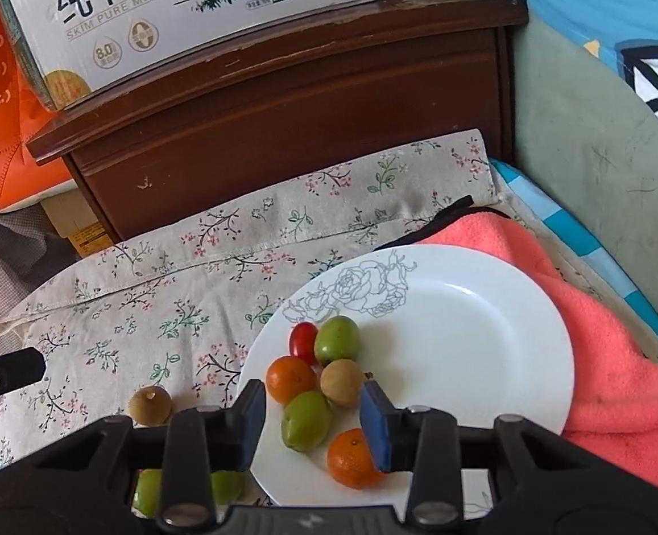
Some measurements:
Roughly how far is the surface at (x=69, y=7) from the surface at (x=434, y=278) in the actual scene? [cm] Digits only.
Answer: 41.8
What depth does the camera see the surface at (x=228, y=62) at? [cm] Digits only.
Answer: 31.5
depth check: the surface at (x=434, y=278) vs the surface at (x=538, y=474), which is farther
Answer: surface at (x=434, y=278)
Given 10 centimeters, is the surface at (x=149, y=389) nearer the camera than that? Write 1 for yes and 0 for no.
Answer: 0
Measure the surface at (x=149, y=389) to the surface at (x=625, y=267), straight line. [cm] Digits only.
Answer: 37.4
